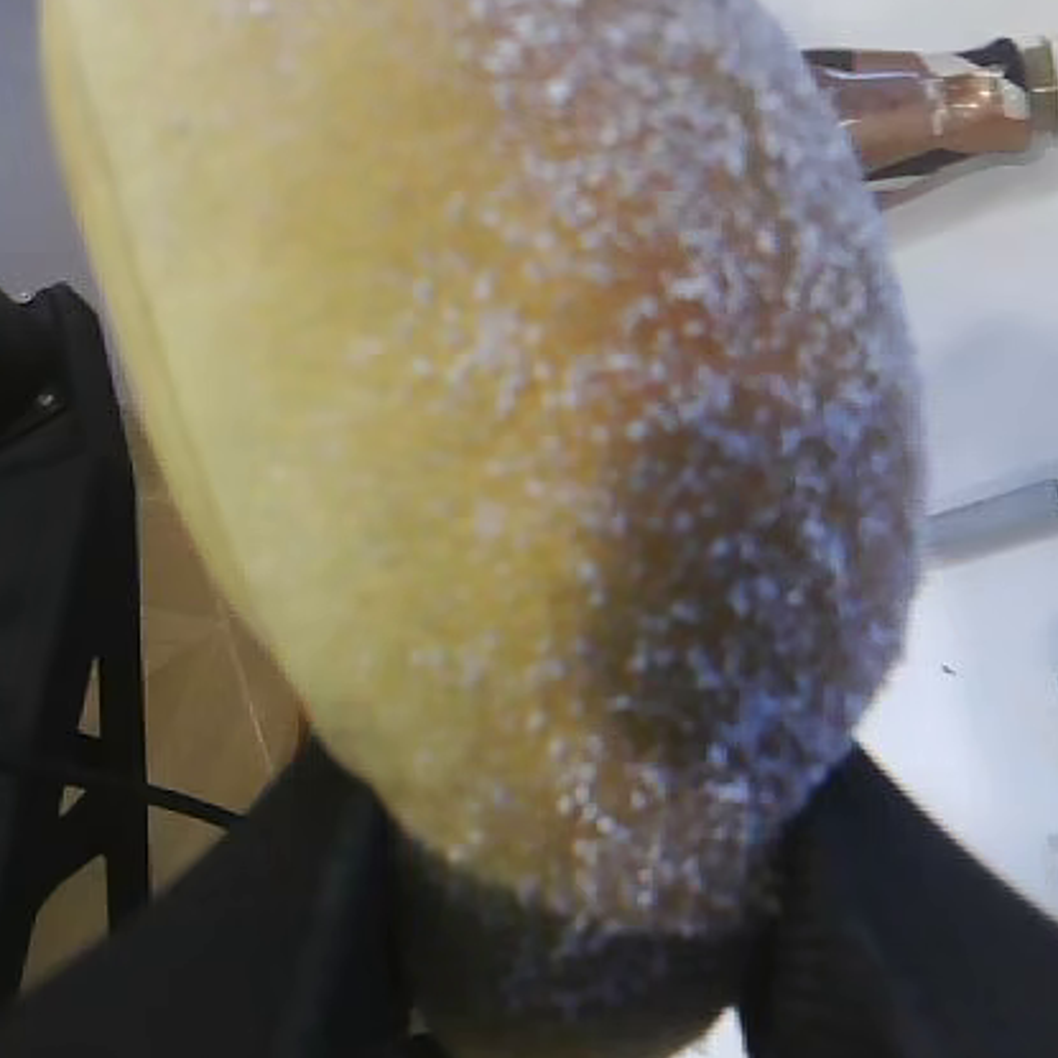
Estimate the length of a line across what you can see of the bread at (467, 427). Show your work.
Physical size ≈ 5.3 cm
Edge pixels: (189, 520), (893, 286)
Apparent size = √((893 − 189)² + (520 − 286)²) = 742 px
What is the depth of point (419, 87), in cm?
7.6
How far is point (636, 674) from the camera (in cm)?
7.9
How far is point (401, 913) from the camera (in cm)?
9.4
